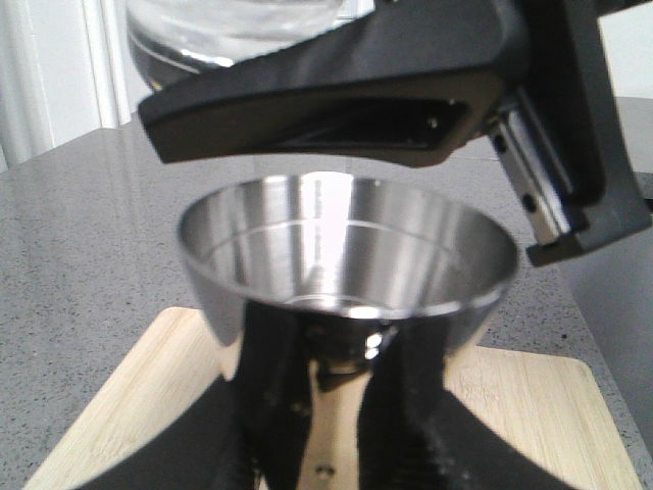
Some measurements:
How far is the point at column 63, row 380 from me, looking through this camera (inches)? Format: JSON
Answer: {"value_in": 11.9}
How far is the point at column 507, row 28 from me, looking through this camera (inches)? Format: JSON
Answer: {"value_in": 3.6}
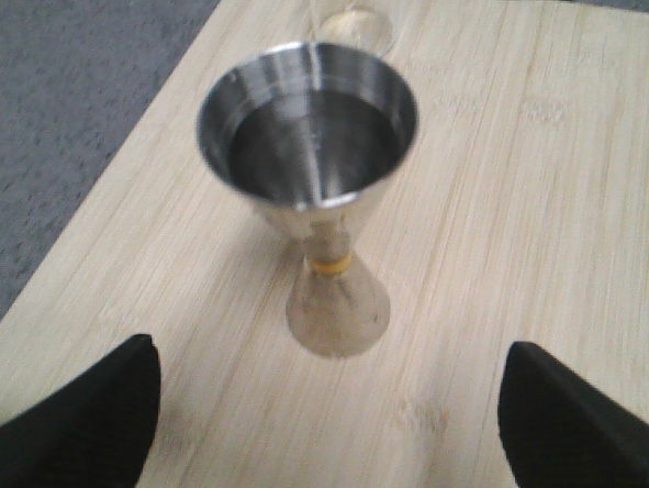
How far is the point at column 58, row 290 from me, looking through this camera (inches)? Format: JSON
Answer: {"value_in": 8.9}
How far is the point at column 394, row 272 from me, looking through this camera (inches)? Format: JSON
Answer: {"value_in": 8.7}
